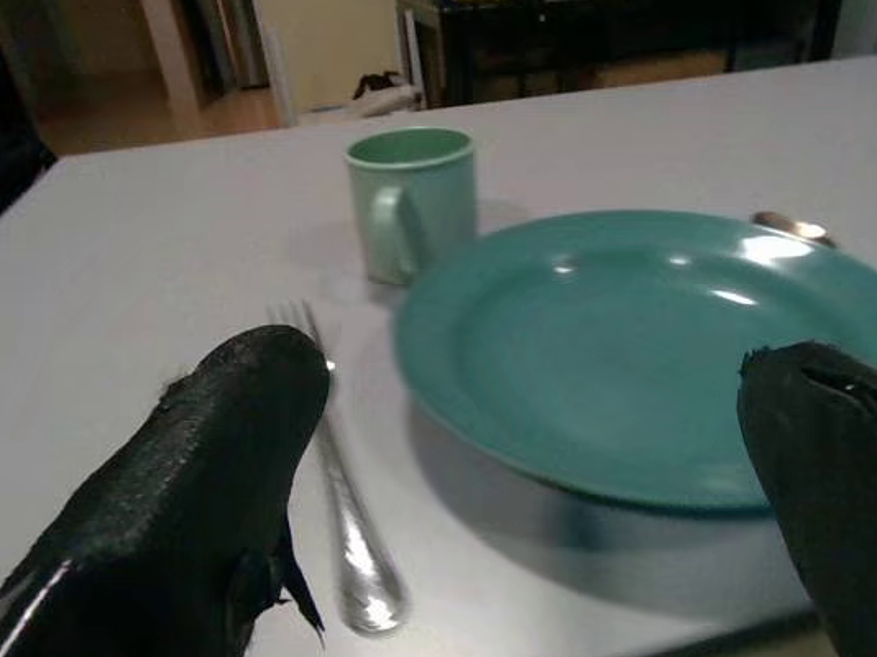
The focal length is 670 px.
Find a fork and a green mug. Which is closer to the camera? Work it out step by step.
Fork: at (371, 590), depth: about 22.8 cm
Green mug: at (413, 174), depth: about 37.4 cm
Depths: 22.8 < 37.4
Closer: fork
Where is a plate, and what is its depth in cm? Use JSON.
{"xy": [577, 344], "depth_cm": 33.0}
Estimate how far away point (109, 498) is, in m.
0.06
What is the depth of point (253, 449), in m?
0.07
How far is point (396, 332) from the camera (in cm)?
30.0
